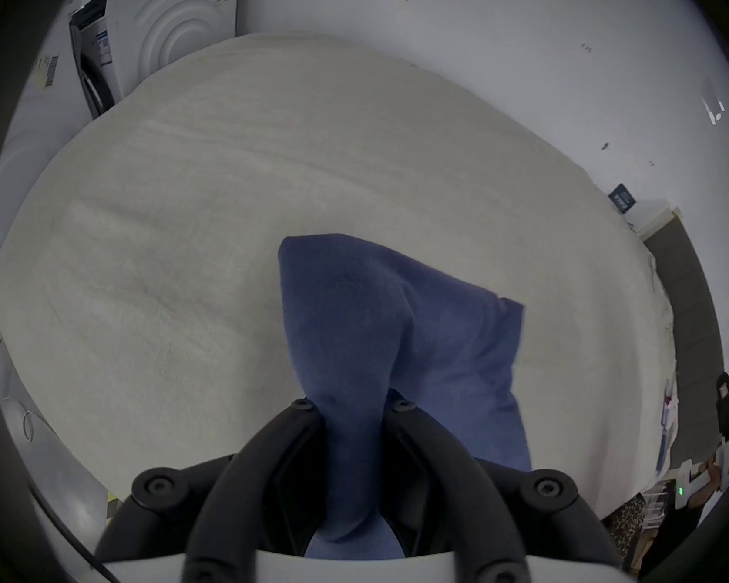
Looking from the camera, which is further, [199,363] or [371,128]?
[371,128]

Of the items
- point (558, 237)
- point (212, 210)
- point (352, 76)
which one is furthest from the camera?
point (352, 76)

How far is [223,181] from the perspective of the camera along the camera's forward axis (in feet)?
0.723

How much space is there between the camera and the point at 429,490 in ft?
0.163

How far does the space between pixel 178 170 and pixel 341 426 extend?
311 millimetres

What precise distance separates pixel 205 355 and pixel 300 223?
5.73 inches

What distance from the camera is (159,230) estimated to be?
18.3 centimetres

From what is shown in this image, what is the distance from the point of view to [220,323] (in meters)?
0.170

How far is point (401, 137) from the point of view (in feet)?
1.068

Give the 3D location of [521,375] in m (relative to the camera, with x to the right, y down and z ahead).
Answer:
(0.172, 0.093, 0.226)

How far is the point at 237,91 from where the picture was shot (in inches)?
11.53

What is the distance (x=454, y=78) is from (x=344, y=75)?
1.839ft

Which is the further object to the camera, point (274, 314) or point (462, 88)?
point (462, 88)

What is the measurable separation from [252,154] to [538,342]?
0.411 m

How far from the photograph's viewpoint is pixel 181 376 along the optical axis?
0.481 ft

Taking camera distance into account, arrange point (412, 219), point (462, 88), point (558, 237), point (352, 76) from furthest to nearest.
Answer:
point (462, 88) → point (352, 76) → point (558, 237) → point (412, 219)

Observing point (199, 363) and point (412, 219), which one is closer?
point (199, 363)

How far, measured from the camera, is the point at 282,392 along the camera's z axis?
16.6 centimetres

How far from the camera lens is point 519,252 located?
29.5cm

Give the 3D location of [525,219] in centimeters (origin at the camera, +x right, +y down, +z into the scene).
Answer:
(26.0, -11.2, 33.1)

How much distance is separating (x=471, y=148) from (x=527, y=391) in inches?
15.90

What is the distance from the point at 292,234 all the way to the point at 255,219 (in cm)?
4.0

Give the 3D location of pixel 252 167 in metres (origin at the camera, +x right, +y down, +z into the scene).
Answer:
(-0.126, -0.139, 0.236)
